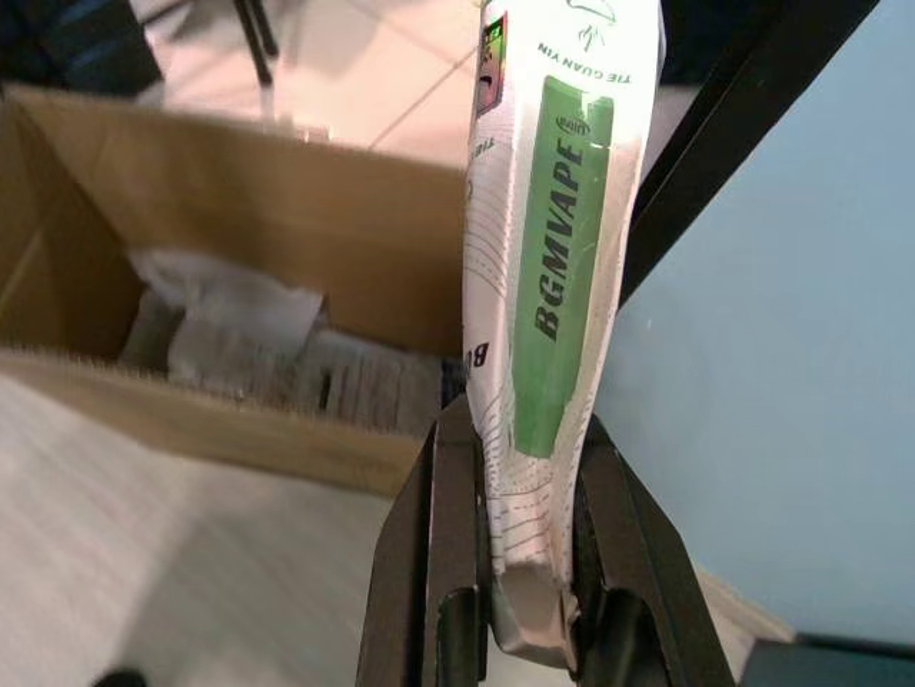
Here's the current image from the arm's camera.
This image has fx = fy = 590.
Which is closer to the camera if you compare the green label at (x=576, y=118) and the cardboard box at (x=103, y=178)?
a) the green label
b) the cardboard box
a
